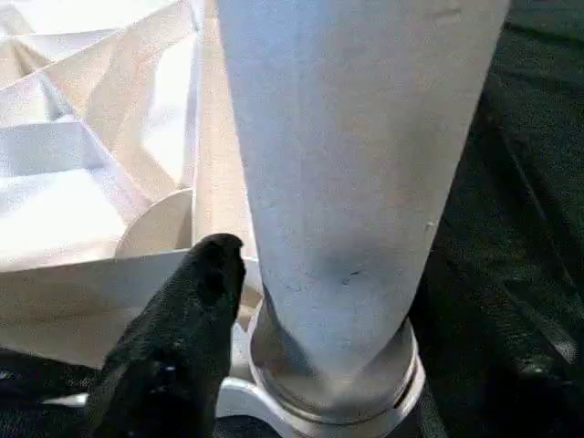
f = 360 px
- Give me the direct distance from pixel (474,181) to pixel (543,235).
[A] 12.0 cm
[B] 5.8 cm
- [B] 5.8 cm
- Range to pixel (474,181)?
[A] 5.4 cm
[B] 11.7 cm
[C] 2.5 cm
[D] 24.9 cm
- [D] 24.9 cm
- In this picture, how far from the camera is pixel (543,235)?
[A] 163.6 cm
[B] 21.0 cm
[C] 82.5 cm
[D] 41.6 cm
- [B] 21.0 cm
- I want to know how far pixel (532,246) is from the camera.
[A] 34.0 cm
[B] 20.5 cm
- [B] 20.5 cm
